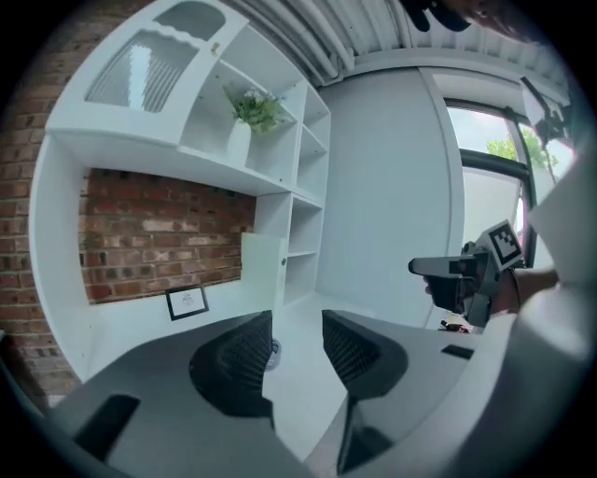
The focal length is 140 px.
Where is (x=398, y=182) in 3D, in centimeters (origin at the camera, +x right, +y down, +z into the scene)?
(69.7, -39.9, 81.9)

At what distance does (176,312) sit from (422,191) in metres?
1.444

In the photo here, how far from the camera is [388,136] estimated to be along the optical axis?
0.827 m

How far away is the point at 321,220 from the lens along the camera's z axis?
2.570 ft

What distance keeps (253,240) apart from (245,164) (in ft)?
1.218

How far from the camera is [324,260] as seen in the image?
1.154 metres

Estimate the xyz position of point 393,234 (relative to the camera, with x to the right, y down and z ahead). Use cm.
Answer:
(64.4, -3.4, 85.3)

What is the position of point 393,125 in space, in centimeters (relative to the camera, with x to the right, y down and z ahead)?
(73.9, -89.2, 79.3)

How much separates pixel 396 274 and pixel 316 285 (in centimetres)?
64.5

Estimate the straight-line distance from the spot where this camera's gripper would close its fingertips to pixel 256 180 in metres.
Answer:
0.441

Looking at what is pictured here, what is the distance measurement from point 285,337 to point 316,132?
1.120 m

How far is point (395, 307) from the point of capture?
81.9 centimetres

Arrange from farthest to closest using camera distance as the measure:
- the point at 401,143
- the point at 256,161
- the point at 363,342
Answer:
1. the point at 401,143
2. the point at 256,161
3. the point at 363,342

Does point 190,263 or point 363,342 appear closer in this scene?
point 363,342

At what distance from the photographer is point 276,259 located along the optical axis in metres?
0.507

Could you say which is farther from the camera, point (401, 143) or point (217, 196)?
point (401, 143)

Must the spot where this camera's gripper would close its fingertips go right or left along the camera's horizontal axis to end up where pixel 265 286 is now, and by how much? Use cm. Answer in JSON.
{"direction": "left", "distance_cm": 14.1}

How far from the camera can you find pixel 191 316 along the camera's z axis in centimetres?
42.9

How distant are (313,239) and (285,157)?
0.459 metres

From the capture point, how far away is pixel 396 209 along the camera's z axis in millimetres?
836

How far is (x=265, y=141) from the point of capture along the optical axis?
0.631 m

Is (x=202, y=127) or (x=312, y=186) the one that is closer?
(x=202, y=127)

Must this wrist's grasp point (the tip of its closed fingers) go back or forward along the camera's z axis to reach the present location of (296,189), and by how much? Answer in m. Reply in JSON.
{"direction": "forward", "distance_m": 0.458}

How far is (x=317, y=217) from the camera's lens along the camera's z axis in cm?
79.4

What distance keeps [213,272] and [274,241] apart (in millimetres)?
387

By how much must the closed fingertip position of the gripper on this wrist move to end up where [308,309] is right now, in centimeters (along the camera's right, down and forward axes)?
(3.9, 27.7, 51.7)

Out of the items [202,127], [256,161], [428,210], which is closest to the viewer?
[202,127]
